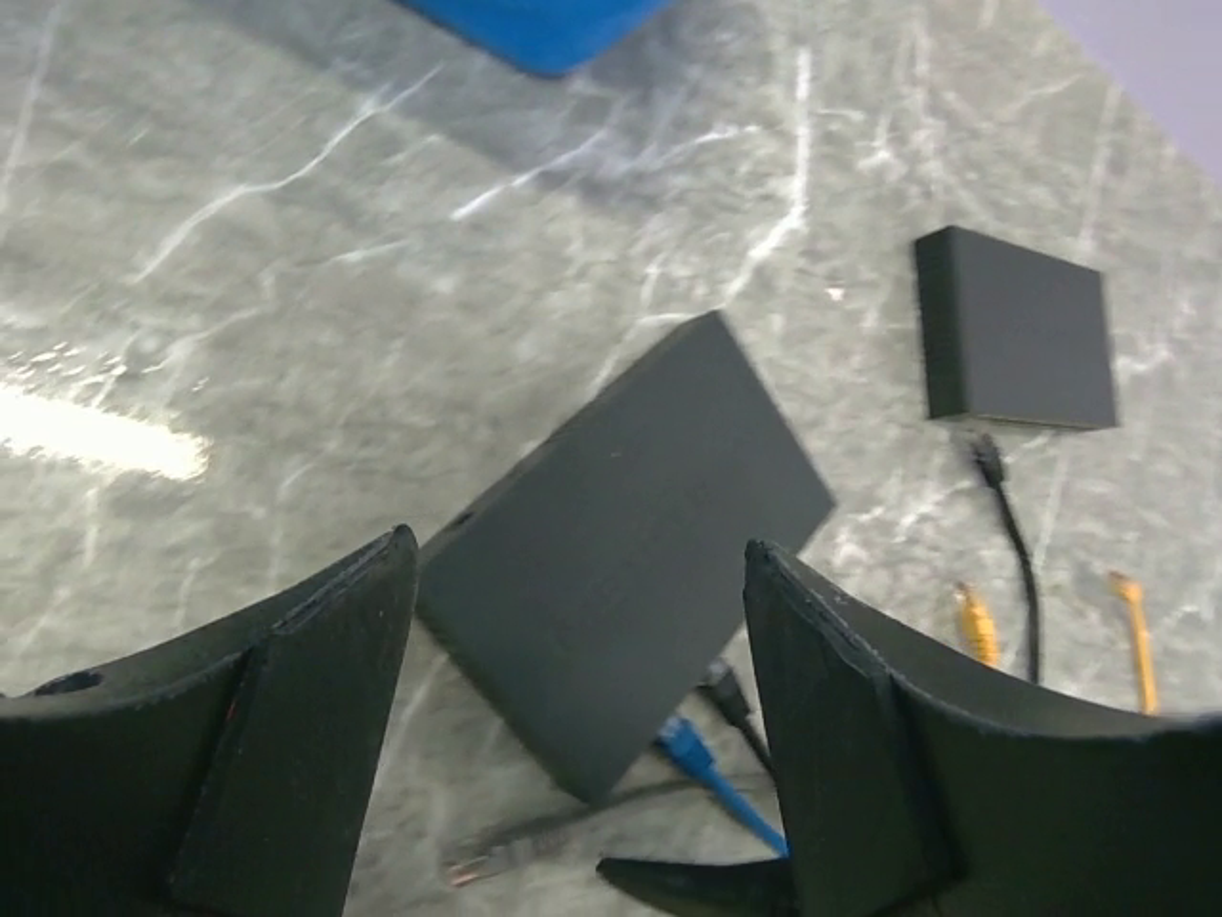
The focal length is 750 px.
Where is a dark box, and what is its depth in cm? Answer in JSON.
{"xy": [1012, 316], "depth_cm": 40.6}
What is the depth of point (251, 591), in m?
0.218
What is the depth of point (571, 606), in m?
0.245
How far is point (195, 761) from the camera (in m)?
0.072
